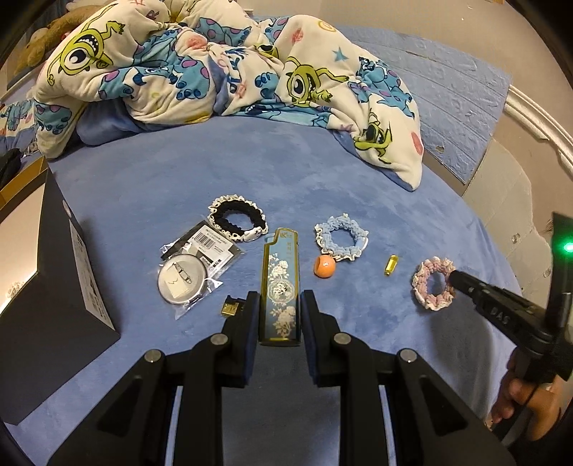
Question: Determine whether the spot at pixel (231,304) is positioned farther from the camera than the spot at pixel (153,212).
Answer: No.

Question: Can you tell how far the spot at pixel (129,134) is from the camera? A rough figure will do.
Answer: 18 inches.

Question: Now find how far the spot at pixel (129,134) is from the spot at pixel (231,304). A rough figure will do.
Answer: 23 inches.

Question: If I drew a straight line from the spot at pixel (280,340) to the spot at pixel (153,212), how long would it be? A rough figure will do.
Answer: 10 inches.

